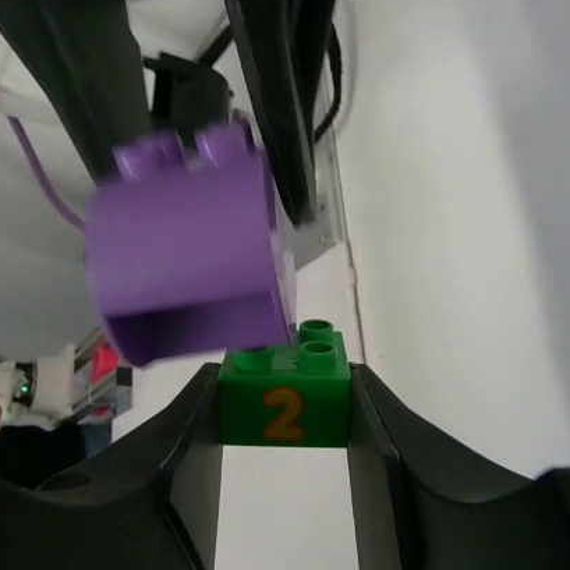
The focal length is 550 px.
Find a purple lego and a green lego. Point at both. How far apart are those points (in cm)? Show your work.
Purple lego: at (191, 266), depth ≈ 9.1 cm
Green lego: at (283, 396), depth ≈ 12.9 cm
Gap in the image plane ≈ 3.2 cm
Depth gap = 12.9 − 9.1 = 3.8 cm
Total distance = √(gap in the image plane² + depth gap²) = √(3.2² + 3.8²) = 5.0 cm
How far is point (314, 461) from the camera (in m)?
0.445
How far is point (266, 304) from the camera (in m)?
0.103
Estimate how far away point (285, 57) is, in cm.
11.0
